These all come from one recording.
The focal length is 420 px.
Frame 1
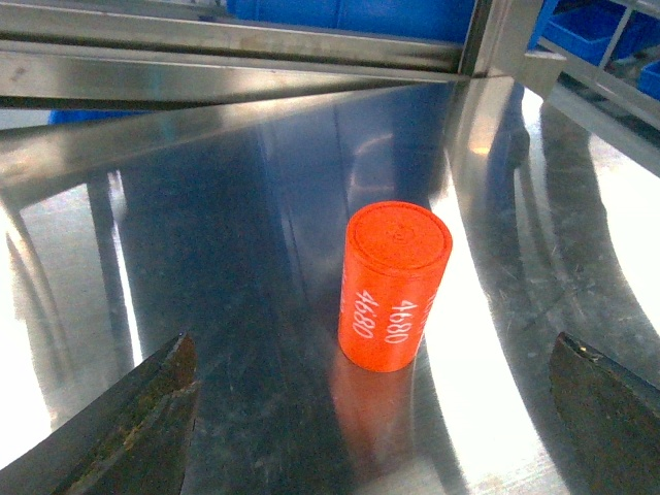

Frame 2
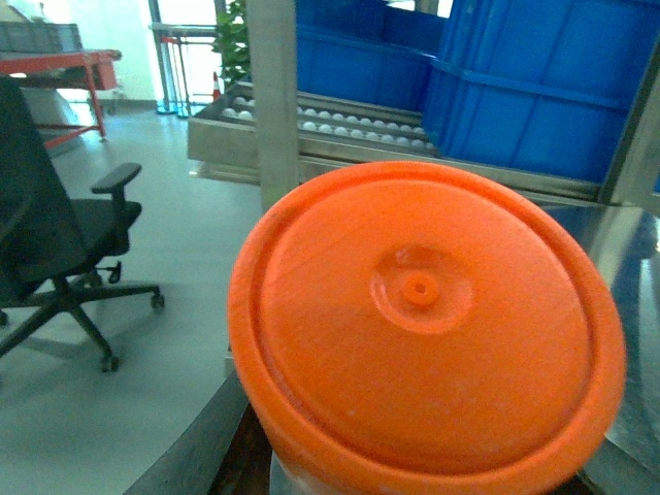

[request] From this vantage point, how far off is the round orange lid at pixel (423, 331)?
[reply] 6.2 centimeters
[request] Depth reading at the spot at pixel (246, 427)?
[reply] 7.2 centimeters
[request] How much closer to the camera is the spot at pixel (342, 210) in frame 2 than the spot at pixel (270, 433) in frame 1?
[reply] 14.3 centimeters
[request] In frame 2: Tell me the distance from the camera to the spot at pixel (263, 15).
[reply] 57.2 centimeters
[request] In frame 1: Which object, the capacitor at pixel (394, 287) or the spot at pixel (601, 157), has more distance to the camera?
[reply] the spot at pixel (601, 157)
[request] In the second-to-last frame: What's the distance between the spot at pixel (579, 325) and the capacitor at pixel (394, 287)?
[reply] 16.2 centimeters
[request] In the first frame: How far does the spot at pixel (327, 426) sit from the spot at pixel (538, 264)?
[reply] 20.2 centimeters
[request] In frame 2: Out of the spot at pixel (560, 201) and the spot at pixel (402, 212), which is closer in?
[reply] the spot at pixel (402, 212)
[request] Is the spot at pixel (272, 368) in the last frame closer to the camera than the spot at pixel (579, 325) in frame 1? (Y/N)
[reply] Y
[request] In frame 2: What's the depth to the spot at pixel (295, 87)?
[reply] 63.6 centimeters
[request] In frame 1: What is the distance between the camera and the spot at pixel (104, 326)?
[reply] 25.2 centimeters
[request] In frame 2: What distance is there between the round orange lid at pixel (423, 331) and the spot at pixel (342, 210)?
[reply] 2.2 centimeters
